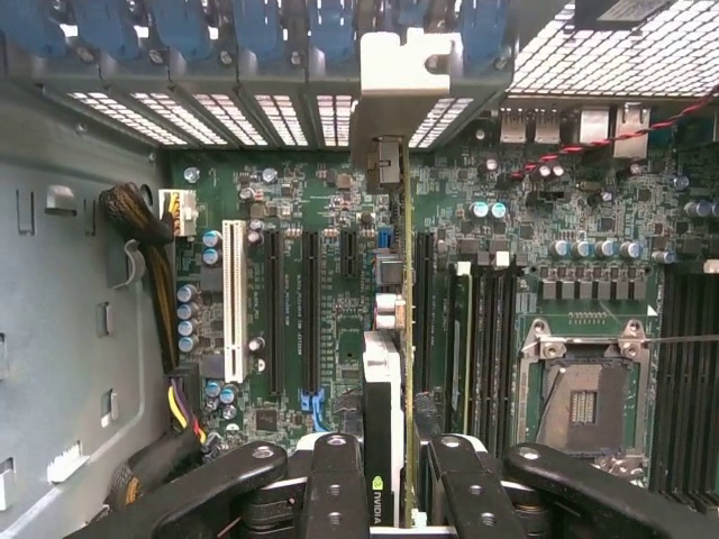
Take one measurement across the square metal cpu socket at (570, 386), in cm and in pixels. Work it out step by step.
Real size: about 7.5 cm
Edges: (522, 385), (648, 389)
Size in pixels = sqrt((648 - 522)^2 + (389 - 385)^2) = 126 px
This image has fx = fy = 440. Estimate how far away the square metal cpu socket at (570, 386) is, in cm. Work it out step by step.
Distance from the camera = focal length * real size / size in pixels = 440 * 7.5 / 126 = 26.2 cm
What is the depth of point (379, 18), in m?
0.126
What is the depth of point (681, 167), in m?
0.246
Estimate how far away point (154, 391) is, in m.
0.232
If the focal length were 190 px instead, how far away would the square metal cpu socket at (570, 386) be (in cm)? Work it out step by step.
Distance from the camera = focal length * real size / size in pixels = 190 * 7.5 / 126 = 11.3 cm
